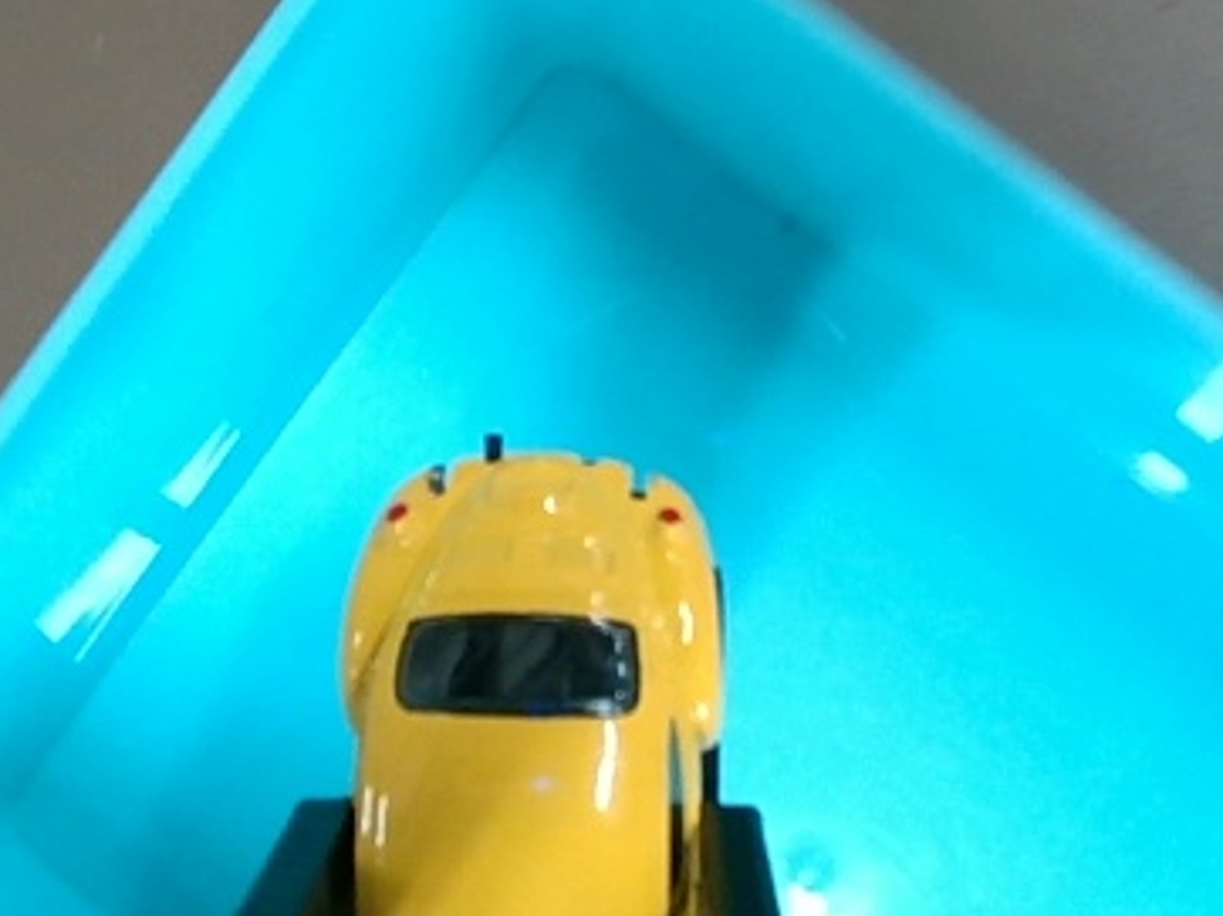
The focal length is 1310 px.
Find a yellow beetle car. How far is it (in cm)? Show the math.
Position in the image: (532, 650)
Edge pixels: (356, 824), (697, 824)
Size in the image = 697 − 356 = 341 px
Physical size ≈ 3.9 cm
Distance = focal length × physical size ÷ size in the image = 1310 × 3.9 ÷ 341 = 15.0 cm
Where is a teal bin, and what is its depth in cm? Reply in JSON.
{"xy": [1157, 694], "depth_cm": 27.1}
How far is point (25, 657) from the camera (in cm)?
25.1
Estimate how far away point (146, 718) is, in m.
0.29
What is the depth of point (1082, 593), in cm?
27.3
